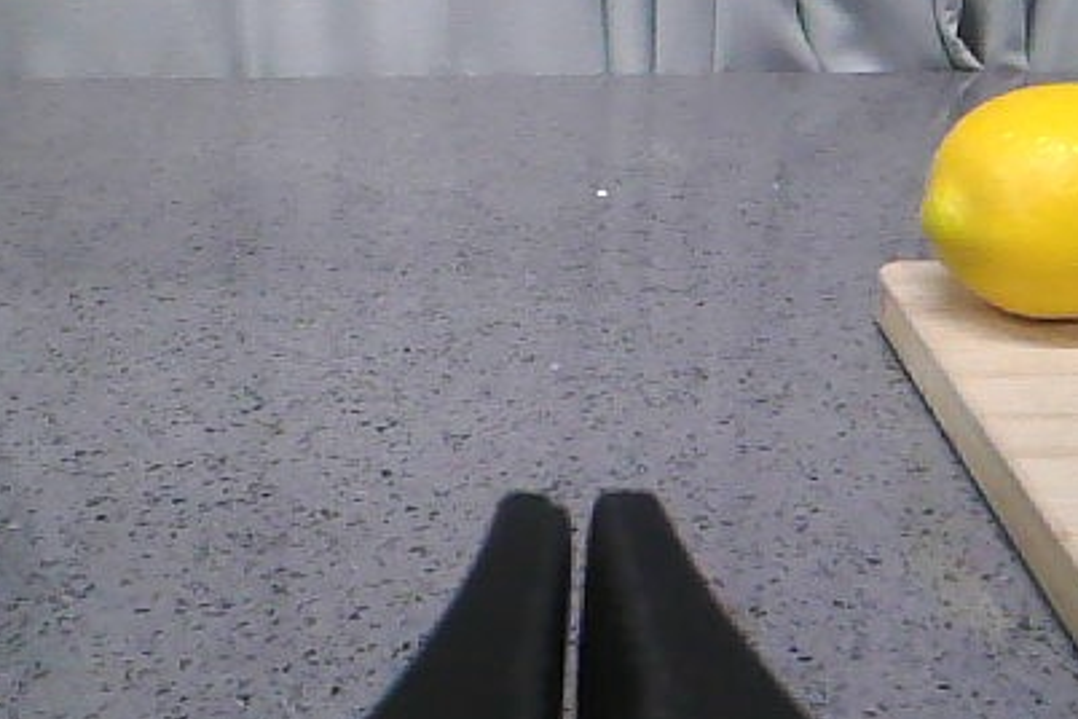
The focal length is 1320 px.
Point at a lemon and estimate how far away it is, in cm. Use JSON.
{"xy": [1076, 197], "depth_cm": 34.0}
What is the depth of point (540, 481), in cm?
32.9
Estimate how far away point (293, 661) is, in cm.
26.5
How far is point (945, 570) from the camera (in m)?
0.294
